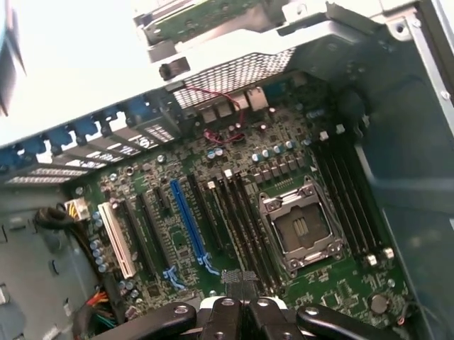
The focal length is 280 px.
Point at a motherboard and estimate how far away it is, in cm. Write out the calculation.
Location: (262, 200)
Edges: (116, 283), (368, 188)
Size in pixels = sqrt((368 - 116)**2 + (283 - 188)**2) = 269 px
Physical size ~ 31.2 cm
Distance = focal length * physical size / size in pixels = 280 * 31.2 / 269 = 32.5 cm
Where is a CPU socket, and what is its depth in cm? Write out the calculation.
Location: (305, 229)
Edges: (289, 191), (315, 261)
Size in pixels = sqrt((315 - 289)**2 + (261 - 191)**2) = 75 px
Physical size ~ 8.5 cm
Distance = focal length * physical size / size in pixels = 280 * 8.5 / 75 = 31.7 cm
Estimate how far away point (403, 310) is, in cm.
31.1
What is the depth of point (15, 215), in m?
0.239
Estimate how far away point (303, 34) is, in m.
0.193
